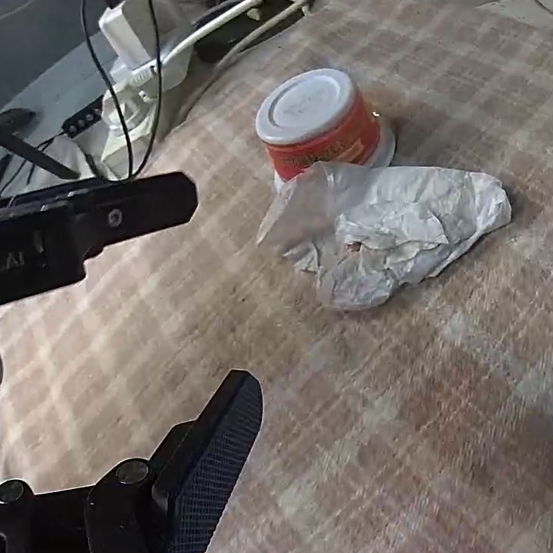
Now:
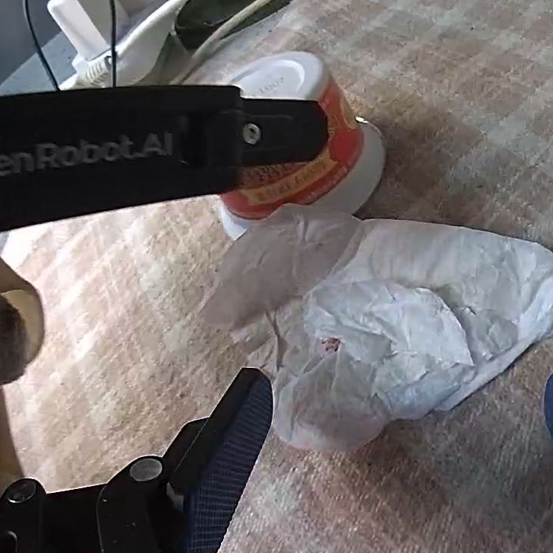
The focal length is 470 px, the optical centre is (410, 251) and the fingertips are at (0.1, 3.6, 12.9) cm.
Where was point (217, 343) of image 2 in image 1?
[269, 260]
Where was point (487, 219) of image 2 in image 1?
[453, 165]
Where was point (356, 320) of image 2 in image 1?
[373, 226]
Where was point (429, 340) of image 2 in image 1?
[420, 232]
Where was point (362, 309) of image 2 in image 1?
[376, 220]
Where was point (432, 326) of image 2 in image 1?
[421, 224]
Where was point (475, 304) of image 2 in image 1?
[448, 210]
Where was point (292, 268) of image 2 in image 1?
[326, 205]
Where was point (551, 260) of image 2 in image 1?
[493, 180]
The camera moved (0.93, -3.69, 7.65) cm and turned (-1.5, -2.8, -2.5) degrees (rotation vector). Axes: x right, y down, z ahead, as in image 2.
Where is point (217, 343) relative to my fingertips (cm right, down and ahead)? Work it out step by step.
Match in image 1: (269, 260)
Lens distortion: large, but it has little effect on this depth
With the camera's turn undone = (269, 260) rotated by (1.5, 2.8, 2.5) degrees = (294, 242)
Disparity in y = 242 - 343 = -101 px
Pixels from centre = 242 - 251 = -9 px
Depth = (focal length * move down - pixels from centre * move ahead) / disparity = (470 * (-3.69) - (-9) * 7.65) / (-101) = (-1734.3 - (-68.85)) / (-101) = -1665.45 / (-101) = 16.5 cm
Right of the camera ~ -7.3 cm
Down from the camera ~ 3.5 cm
Offset = (right, down, depth) - fingertips = (-7.3, 3.5, 16.5) - (0.1, 3.6, 12.9) = (-7.4, -0.1, 3.6) cm
Between the fingers? no
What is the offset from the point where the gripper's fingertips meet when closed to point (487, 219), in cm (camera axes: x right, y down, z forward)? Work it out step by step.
Match in image 1: (453, 165)
Lens distortion: small
With the camera's turn undone = (453, 165) rotated by (1.5, 2.8, 2.5) degrees = (481, 154)
Disparity in y = 154 - 219 = -65 px
Pixels from centre = 154 - 251 = -97 px
Depth = (focal length * move down - pixels from centre * move ahead) / disparity = (470 * (-3.69) - (-97) * 7.65) / (-65) = (-1734.3 - (-742.05)) / (-65) = -992.25 / (-65) = 15.3 cm
Right of the camera = (x - centre x) * depth / focal length = (487 - 410) * 15.3 / 470 = 2.5 cm
Down from the camera = (y - centre y) * depth / focal length = (219 - 251) * 15.3 / 470 = -1.0 cm
Offset = (right, down, depth) - fingertips = (2.5, -1.0, 15.3) - (0.1, 3.6, 12.9) = (2.4, -4.6, 2.4) cm
Between the fingers? no
